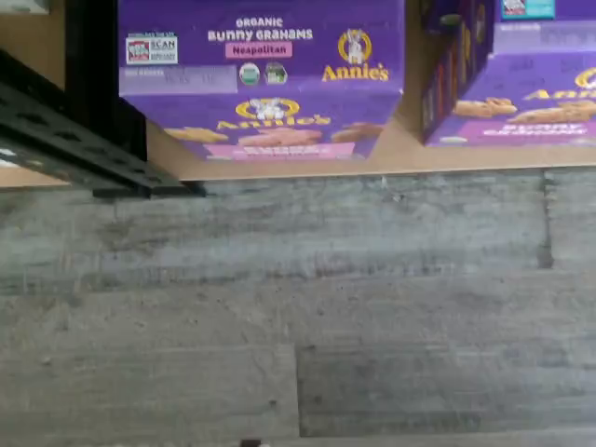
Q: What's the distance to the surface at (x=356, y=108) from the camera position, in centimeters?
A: about 30.1 centimeters
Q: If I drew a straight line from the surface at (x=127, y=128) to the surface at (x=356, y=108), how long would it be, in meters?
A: about 0.206 meters
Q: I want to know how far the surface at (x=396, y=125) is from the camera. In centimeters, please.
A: about 46.6 centimeters
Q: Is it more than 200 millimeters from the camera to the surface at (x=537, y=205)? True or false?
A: true
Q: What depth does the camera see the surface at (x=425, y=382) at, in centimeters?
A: about 51.6 centimeters
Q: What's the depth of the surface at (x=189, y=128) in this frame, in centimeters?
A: about 33.6 centimeters
